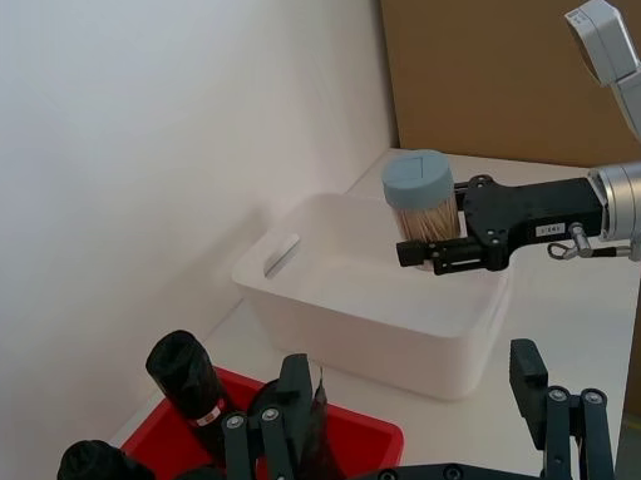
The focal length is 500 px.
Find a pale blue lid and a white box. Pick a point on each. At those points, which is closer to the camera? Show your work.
Pale blue lid: pixel (417, 179), depth ≈ 34.2 cm
White box: pixel (328, 288), depth ≈ 68.8 cm
Depths: 34.2 < 68.8
Closer to the camera: pale blue lid
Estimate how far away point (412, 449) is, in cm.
48.0
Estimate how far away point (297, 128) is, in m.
0.76
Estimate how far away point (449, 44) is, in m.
0.85
